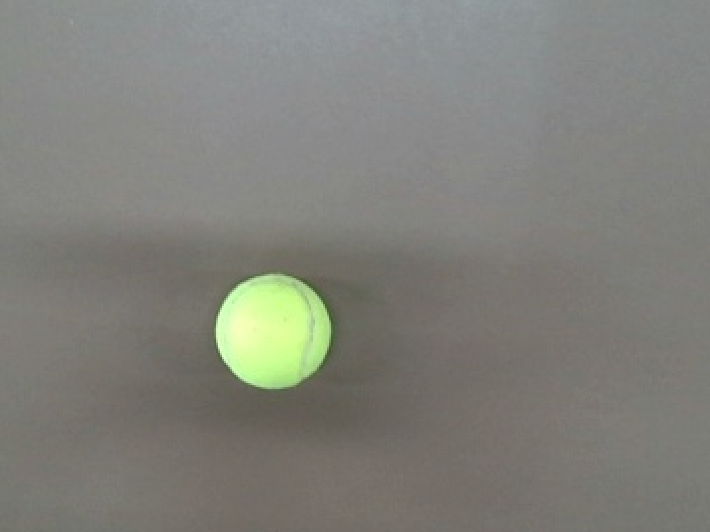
- the tennis ball width, estimated: 6.3 centimetres
- camera range to the tennis ball: 41.9 centimetres
